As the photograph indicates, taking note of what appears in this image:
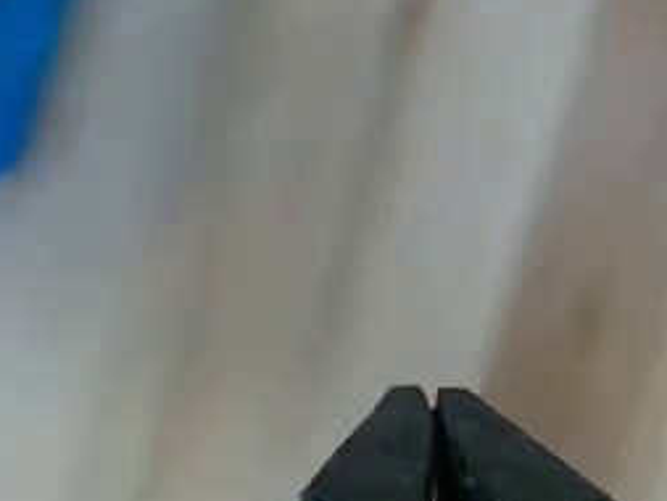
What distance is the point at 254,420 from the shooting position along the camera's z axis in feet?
0.653

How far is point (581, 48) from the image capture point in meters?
0.194

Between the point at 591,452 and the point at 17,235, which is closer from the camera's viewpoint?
the point at 591,452

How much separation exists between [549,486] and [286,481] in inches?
5.07

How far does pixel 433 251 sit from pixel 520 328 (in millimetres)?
26

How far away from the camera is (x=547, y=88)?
0.639ft

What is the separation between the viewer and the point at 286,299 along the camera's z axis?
20.1 centimetres

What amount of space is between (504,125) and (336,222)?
4.5 cm

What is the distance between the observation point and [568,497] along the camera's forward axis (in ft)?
0.241

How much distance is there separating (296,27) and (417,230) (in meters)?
0.057

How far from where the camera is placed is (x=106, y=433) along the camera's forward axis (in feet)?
0.673

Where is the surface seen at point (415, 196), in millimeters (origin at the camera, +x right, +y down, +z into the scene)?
(19, -12, 198)

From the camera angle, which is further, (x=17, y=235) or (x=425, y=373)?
(x=17, y=235)

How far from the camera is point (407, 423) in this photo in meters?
0.091

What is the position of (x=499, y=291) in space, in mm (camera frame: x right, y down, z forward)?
(38, 9, 192)

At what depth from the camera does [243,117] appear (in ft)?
0.680

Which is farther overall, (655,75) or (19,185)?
(19,185)

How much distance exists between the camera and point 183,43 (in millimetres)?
212

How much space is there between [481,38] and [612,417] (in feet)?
0.299

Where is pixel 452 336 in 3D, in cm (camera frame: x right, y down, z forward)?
(2.7, 2.0, 19.3)

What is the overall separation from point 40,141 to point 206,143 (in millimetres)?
43
